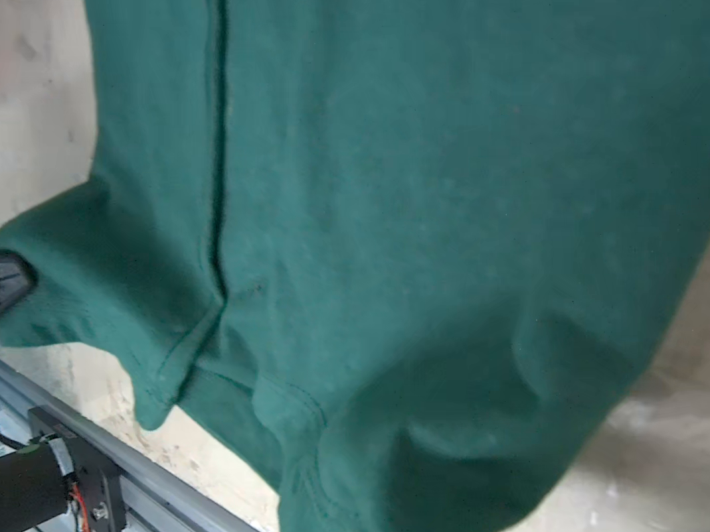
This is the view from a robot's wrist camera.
Hey, which is nearer the camera, pixel (532, 495) or pixel (325, 68)?
Answer: Pixel (532, 495).
Could you check if pixel (669, 172) is closer to the camera than 200 millimetres? Reply YES or NO.
Answer: YES.
So how far away from us is pixel (161, 331) in this picture? A rough figure will do. Write numbers in words.
Answer: One hundred ninety-seven millimetres.
What's the range from the camera to pixel (84, 468)? A rough figure will do. Write numbers in words.
Answer: Three hundred ninety-three millimetres.
Please determine whether pixel (43, 16) is closer to the camera than pixel (434, 185). Reply YES or NO.
Answer: NO.
Estimate the true distance between pixel (532, 495) and pixel (43, 16). A rough figure will do. Write numbers in words.
Answer: Three hundred sixty-eight millimetres.
How far is pixel (161, 331) to pixel (84, 468)? A rough figure will do. Write numbers in words.
Answer: Two hundred eighty-two millimetres.
